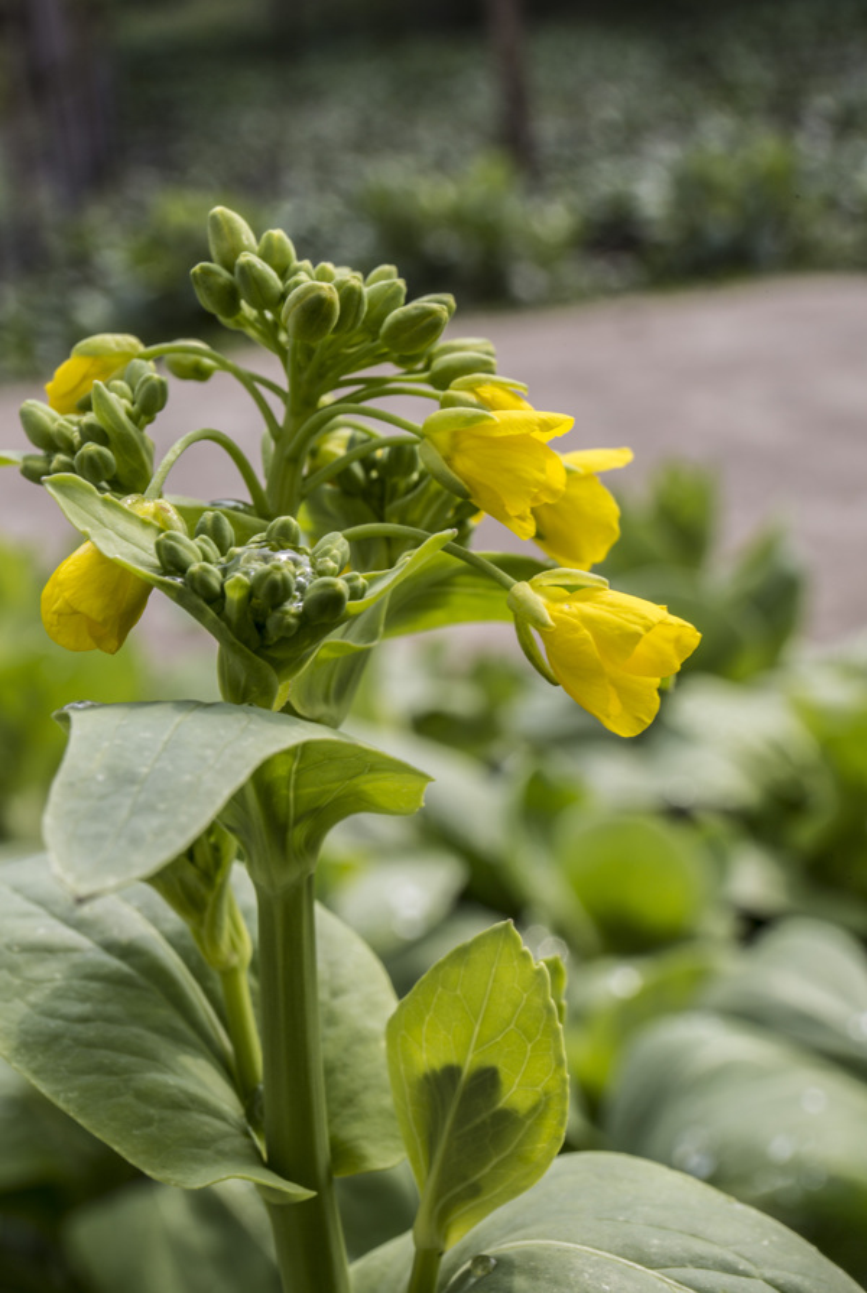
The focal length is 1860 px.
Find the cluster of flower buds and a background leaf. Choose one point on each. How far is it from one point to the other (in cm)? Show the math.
Cluster of flower buds: pixel (311, 293), depth ≈ 15.9 cm
Background leaf: pixel (477, 1082), depth ≈ 17.0 cm
Gap across the image ≈ 7.2 cm
Depth gap = 17.0 - 15.9 = 1.1 cm
Distance = √(gap across the image² + depth gap²) = √(7.2² + 1.1²) = 7.3 cm
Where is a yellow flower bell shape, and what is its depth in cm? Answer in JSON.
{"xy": [613, 652], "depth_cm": 15.8}
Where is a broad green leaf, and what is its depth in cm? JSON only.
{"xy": [195, 779], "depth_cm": 13.3}
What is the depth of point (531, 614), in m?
0.159
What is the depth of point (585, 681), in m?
0.159
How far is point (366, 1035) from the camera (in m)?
0.191
